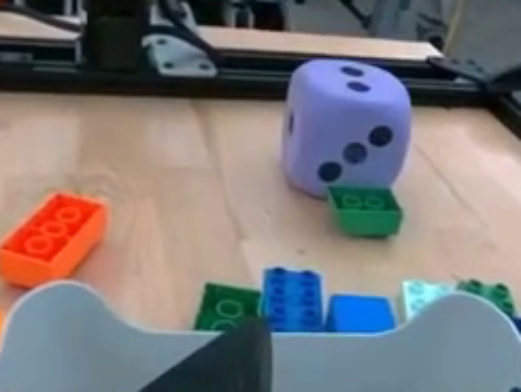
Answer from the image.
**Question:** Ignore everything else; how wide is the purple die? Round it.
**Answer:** about 0.09 metres

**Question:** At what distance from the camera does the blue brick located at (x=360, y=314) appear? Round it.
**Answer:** about 0.35 metres

